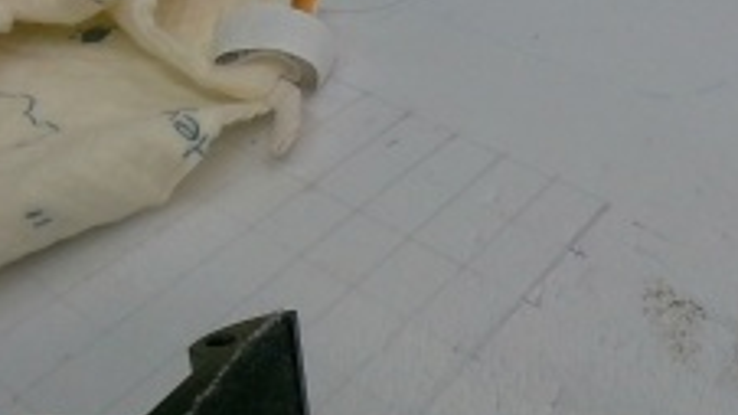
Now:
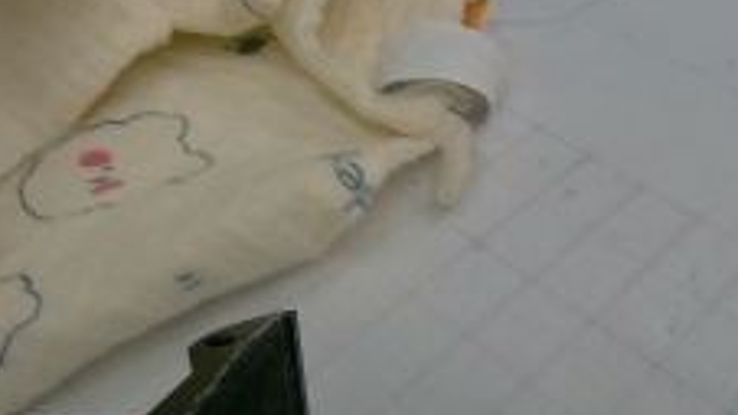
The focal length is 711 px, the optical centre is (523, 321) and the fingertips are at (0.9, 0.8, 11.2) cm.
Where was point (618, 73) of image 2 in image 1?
[437, 48]
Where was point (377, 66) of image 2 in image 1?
[213, 43]
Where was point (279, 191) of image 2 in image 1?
[121, 139]
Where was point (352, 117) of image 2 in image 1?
[193, 89]
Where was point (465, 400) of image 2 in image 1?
[299, 304]
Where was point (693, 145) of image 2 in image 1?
[500, 100]
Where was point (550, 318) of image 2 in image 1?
[373, 238]
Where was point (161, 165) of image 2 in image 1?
[8, 134]
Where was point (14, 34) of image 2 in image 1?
out of view
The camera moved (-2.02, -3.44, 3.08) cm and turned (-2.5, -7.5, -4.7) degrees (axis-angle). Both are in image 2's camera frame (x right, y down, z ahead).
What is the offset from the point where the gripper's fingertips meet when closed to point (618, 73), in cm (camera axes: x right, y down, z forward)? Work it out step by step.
Same point in image 1: (437, 48)
Lens distortion: small
Without the rotation = (437, 48) rotated by (2.5, 7.5, 4.7) degrees = (554, 11)
Shift in x = 554 - 618 = -64 px
Pixels from centre = 554 - 523 = 31 px
Depth = (focal length * move right - pixels from centre * move ahead) / shift = (711 * (-2.02) - 31 * 3.08) / (-64) = (-1436.22 - 95.48) / (-64) = -1531.7 / (-64) = 23.9 cm
Right of the camera = (x - centre x) * depth / focal length = (618 - 523) * 23.9 / 711 = 3.2 cm
Down from the camera = (y - centre y) * depth / focal length = (73 - 321) * 23.9 / 711 = -8.3 cm
Offset = (right, down, depth) - fingertips = (3.2, -8.3, 23.9) - (0.9, 0.8, 11.2) = (2.3, -9.1, 12.7) cm
Between the fingers? no
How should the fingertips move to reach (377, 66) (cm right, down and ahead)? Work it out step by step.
Same point in image 1: (213, 43)
Lens distortion: small
Without the rotation = (213, 43) rotated by (2.5, 7.5, 4.7) degrees = (338, 0)
Shift in y = 0 - 66 = -66 px
Pixels from centre = 0 - 321 = -321 px
Depth = (focal length * move down - pixels from centre * move ahead) / shift = (711 * (-3.44) - (-321) * 3.08) / (-66) = (-2445.84 - (-988.68)) / (-66) = -1457.16 / (-66) = 22.1 cm
Right of the camera = (x - centre x) * depth / focal length = (377 - 523) * 22.1 / 711 = -4.5 cm
Down from the camera = (y - centre y) * depth / focal length = (66 - 321) * 22.1 / 711 = -7.9 cm
Offset = (right, down, depth) - fingertips = (-4.5, -7.9, 22.1) - (0.9, 0.8, 11.2) = (-5.4, -8.7, 10.9) cm
Between the fingers? no
